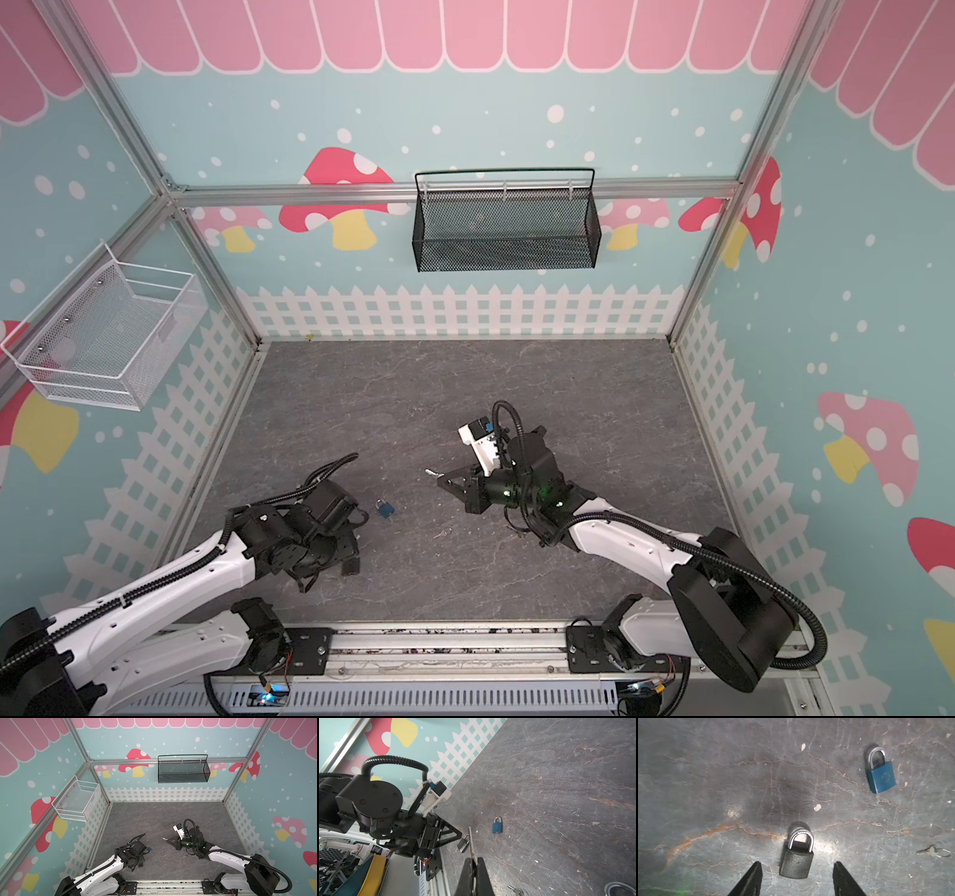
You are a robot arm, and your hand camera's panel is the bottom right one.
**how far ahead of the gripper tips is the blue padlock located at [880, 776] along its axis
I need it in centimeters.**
It's 6.2 centimeters.

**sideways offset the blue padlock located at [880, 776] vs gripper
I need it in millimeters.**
It's 87 millimeters right.

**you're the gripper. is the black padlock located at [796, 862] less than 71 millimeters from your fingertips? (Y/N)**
Y.

